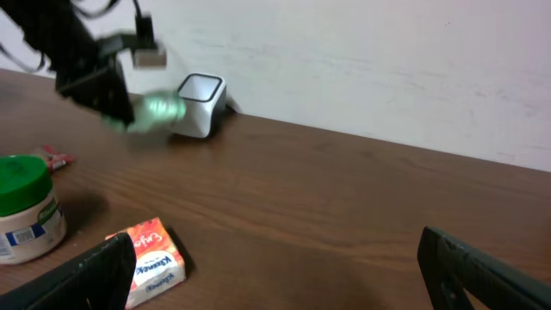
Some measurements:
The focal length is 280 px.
- In a 180-degree rotated copy of this photo, is the gripper to the right of the jar?
- No
- Suppose this photo were printed on window glass so it reads correctly from indoors. Seen from outdoors, is the crinkly orange-and-white packet near column 159, row 274 to the right or left of the jar?
- Left
- If you crop this photo a little at a time from the bottom edge, which of the crinkly orange-and-white packet near column 159, row 274 or the jar gets cut off first?
- The crinkly orange-and-white packet
